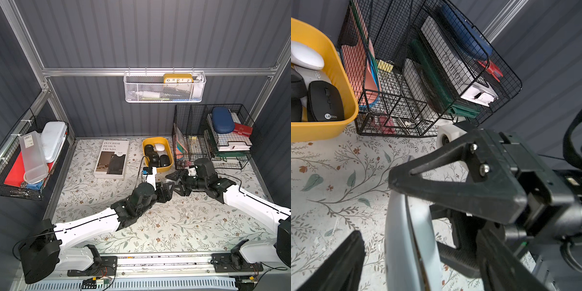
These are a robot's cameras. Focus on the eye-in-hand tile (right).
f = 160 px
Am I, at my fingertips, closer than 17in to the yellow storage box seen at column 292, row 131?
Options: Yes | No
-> Yes
